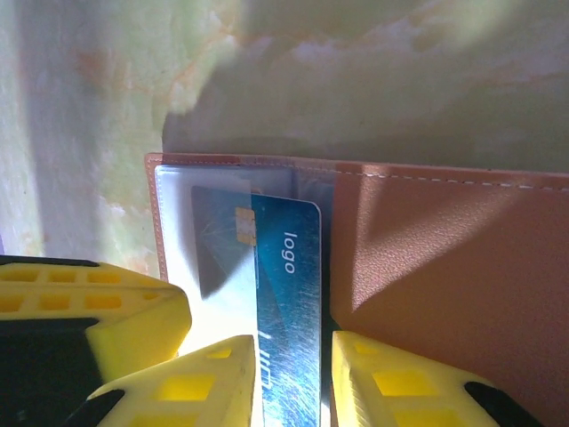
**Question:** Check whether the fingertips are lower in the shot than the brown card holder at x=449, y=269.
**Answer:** Yes.

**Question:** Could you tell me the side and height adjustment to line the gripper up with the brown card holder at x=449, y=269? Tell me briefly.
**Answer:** The offset is 34 mm right and 29 mm up.

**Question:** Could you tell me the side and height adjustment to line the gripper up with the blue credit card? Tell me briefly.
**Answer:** The offset is 3 mm left and 28 mm up.

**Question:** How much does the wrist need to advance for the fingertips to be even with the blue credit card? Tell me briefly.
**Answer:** Estimated 17 mm.

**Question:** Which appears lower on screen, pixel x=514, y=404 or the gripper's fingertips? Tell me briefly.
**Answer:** Pixel x=514, y=404 is lower in the image.

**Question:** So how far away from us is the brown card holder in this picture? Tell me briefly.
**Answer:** Its depth is about 76 mm.

